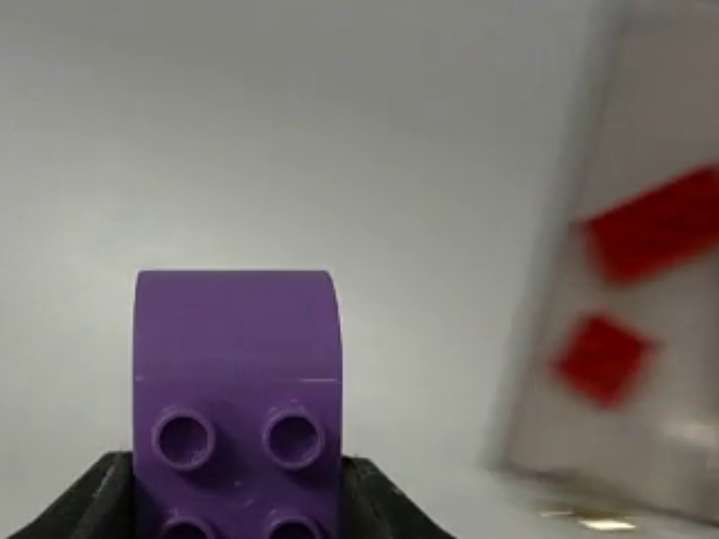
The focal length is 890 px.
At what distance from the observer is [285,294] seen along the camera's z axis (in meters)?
0.137

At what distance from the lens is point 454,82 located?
0.452 meters

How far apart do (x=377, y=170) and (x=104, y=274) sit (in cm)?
14.8

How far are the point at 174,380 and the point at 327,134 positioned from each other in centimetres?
33.8

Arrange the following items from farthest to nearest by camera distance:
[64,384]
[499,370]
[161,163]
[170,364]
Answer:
[161,163]
[64,384]
[499,370]
[170,364]

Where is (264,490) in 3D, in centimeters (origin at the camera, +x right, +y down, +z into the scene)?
(-1.4, 3.3, 13.0)

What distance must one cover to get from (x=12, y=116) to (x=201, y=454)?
42.1cm

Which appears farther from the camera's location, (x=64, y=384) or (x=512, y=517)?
(x=64, y=384)

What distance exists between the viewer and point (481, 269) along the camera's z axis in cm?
42.1

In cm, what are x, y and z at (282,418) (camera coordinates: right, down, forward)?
(-1.1, 2.2, 12.7)

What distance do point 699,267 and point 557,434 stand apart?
9.4 cm

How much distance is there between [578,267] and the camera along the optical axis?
0.414 m

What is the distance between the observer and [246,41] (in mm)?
479

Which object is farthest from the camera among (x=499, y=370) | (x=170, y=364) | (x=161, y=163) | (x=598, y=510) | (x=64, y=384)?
(x=161, y=163)

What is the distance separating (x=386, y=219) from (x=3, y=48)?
254 mm

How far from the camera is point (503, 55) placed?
45.2cm

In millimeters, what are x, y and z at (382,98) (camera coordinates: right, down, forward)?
(10, -84, 456)

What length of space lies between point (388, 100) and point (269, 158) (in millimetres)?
66

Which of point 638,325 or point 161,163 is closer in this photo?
point 638,325

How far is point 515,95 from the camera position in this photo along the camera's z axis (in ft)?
1.458

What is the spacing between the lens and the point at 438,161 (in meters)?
0.440

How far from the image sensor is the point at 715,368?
15.42 inches

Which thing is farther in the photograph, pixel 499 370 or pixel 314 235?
pixel 314 235
